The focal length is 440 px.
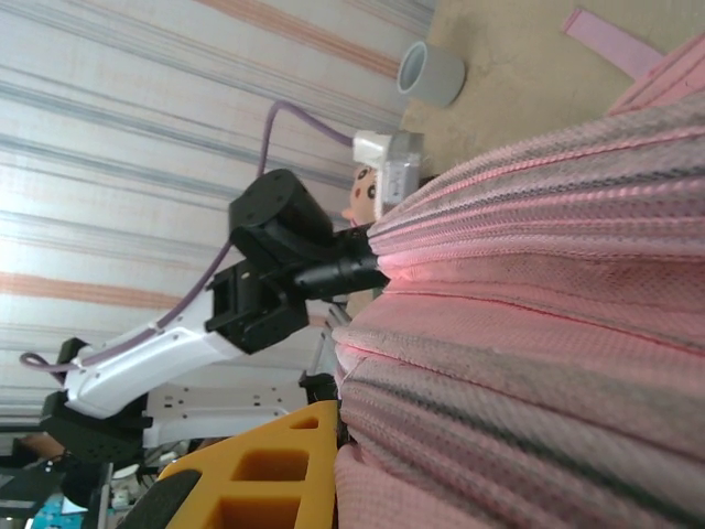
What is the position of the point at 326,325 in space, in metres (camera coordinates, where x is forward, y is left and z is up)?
(0.936, 0.050, -0.137)

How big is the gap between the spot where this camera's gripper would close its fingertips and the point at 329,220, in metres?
0.27

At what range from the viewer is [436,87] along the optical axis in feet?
2.03

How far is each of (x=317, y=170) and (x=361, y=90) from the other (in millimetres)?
166

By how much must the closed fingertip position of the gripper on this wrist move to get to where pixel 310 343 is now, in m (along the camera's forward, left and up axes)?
(0.853, 0.088, -0.143)

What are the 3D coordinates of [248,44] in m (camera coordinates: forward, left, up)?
(0.707, 0.167, 0.356)

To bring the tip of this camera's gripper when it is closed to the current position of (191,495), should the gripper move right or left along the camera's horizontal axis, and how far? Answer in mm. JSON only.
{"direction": "left", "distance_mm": 22}

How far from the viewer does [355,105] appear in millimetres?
803

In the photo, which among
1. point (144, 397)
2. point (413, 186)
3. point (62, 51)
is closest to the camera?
point (413, 186)

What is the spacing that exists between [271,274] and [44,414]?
27.3 cm

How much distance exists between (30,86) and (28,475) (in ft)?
1.75

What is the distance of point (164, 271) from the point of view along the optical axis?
2.567 feet

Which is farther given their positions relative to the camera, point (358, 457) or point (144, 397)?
point (144, 397)

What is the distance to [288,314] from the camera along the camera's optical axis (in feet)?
1.22

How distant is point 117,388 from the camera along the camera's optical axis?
0.42 meters

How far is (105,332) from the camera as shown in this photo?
2.560 ft

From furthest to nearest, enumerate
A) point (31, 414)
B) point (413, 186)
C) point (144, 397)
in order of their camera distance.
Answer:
point (31, 414) → point (144, 397) → point (413, 186)

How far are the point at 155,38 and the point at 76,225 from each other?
1.065 ft

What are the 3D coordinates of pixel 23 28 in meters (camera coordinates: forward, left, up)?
(0.598, 0.452, 0.324)

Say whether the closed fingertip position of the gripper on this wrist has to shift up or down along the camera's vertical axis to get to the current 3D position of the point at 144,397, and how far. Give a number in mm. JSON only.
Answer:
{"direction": "down", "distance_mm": 121}

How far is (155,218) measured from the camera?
74.7 cm

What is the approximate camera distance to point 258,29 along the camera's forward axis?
0.70m

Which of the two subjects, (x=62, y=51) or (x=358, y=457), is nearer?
(x=358, y=457)

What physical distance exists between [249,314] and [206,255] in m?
0.47

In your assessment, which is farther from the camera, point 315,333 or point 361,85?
point 315,333

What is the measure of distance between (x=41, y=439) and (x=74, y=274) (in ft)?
0.89

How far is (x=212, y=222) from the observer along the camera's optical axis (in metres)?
0.78
